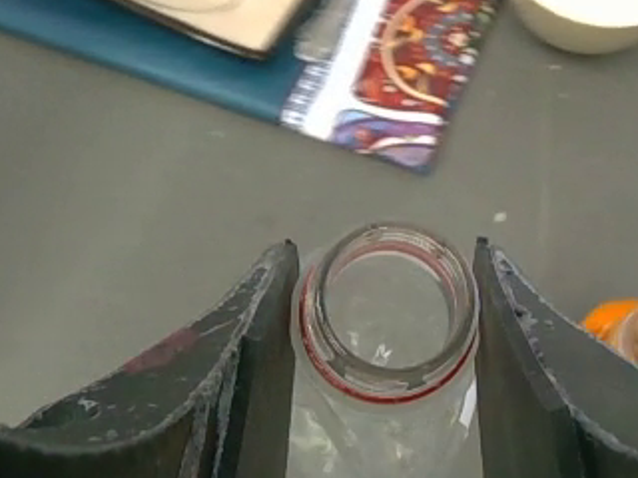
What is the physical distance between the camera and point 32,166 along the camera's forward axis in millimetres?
461

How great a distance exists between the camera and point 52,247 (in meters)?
0.44

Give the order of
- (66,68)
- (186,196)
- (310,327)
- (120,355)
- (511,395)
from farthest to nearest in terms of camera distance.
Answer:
(66,68) → (186,196) → (120,355) → (310,327) → (511,395)

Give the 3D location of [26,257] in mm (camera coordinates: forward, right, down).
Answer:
(441, -155, 9)

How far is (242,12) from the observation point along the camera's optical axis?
0.47 m

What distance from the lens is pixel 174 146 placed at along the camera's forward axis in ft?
1.51

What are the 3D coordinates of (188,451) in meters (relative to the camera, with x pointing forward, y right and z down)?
(0.068, -0.010, 0.017)

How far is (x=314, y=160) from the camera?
449 millimetres

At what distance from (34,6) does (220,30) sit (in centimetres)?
12.2

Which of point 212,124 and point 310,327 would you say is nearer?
point 310,327

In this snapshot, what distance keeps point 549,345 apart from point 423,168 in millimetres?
343

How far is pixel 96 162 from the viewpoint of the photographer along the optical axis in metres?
0.46

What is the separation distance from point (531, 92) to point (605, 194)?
0.251ft

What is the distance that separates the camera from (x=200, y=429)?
7.4 centimetres

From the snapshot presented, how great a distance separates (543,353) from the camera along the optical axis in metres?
0.09

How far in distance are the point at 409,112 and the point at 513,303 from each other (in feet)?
1.13

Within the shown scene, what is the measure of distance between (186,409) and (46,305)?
1.228 ft

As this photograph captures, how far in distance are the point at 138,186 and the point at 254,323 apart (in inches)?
14.16

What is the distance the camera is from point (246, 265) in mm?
430

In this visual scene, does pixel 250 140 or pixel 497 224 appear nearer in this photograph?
pixel 497 224

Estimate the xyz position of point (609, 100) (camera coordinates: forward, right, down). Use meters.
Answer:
(0.448, 0.174, -0.083)

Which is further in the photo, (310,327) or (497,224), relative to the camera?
(497,224)

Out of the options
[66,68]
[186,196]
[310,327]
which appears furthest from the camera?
[66,68]
